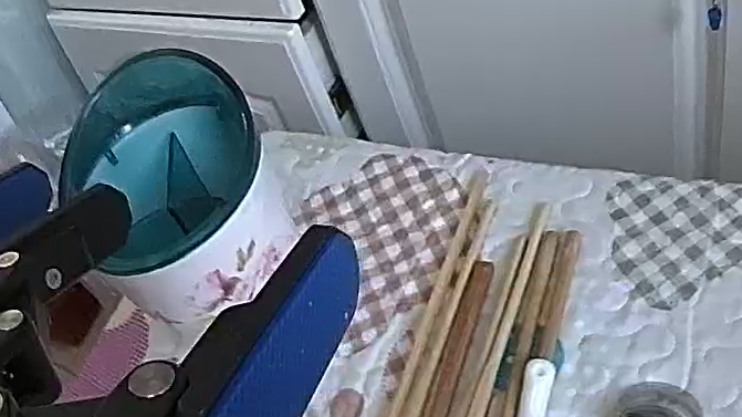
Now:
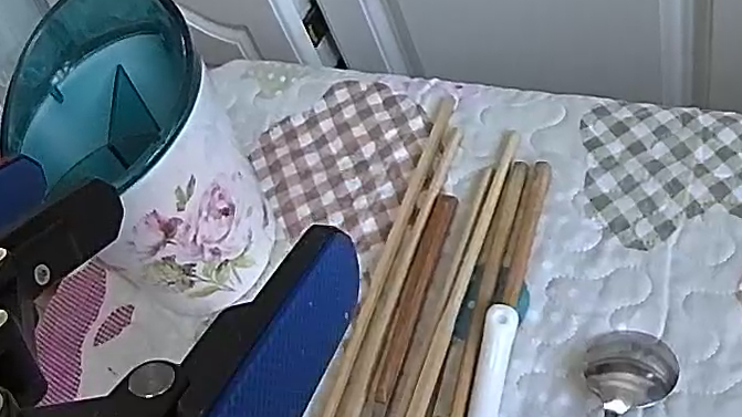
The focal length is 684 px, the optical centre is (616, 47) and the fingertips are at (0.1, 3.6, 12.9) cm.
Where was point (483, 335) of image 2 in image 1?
[523, 387]
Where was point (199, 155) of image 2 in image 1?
[258, 220]
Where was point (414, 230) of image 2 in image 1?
[454, 292]
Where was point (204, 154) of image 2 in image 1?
[262, 219]
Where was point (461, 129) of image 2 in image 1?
[495, 201]
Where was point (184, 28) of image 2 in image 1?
[243, 103]
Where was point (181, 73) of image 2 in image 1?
[241, 145]
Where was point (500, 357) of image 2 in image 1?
[538, 406]
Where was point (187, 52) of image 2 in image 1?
[247, 126]
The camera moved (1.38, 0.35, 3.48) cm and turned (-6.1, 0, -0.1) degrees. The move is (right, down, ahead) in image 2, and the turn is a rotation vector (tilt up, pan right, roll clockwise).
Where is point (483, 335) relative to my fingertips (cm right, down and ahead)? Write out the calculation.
Same point in image 1: (523, 387)
Lens distortion: large, but it mostly cancels out here
With the camera's turn undone = (523, 387) rotated by (6.1, 0, 0.1) degrees = (527, 300)
Parallax in x = 527 - 483 = 44 px
Pixels from centre = 527 - 616 = -89 px
Depth = (focal length * move right - pixels from centre * move ahead) / parallax = (684 * 1.38 - (-89) * 3.48) / 44 = (943.92 - (-309.72)) / 44 = 1253.64 / 44 = 28.5 cm
Right of the camera: about -6.0 cm
Down from the camera: about 13.0 cm
From the fingertips = (right, down, depth) - fingertips = (-6.0, 13.0, 28.5) - (0.1, 3.6, 12.9) = (-6.1, 9.4, 15.6) cm
If I closed now, would that point be between the fingertips? no
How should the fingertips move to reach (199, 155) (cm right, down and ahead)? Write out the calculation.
Same point in image 1: (258, 220)
Lens distortion: too large to triangulate
Depth: about 25.7 cm
Right of the camera: about -18.3 cm
Down from the camera: about 4.7 cm
From the fingertips = (right, down, depth) - fingertips = (-18.3, 4.7, 25.7) - (0.1, 3.6, 12.9) = (-18.4, 1.1, 12.8) cm
If I closed now, would that point be between the fingertips? no
